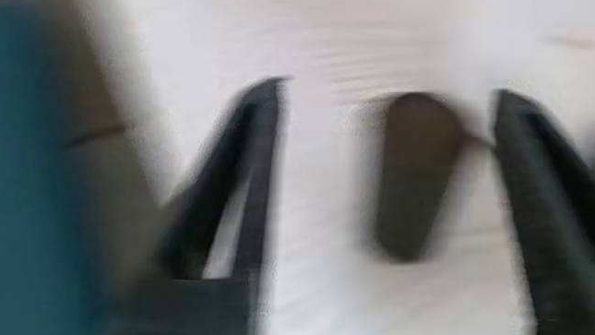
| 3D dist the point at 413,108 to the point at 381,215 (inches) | 3.3 |
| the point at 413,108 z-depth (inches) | 16.8 |
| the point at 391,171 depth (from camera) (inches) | 16.4 |
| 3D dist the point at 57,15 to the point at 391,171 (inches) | 49.1 |
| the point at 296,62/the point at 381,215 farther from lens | point at 296,62 |
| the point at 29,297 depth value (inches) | 31.1 |
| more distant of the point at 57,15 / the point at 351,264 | point at 57,15 |
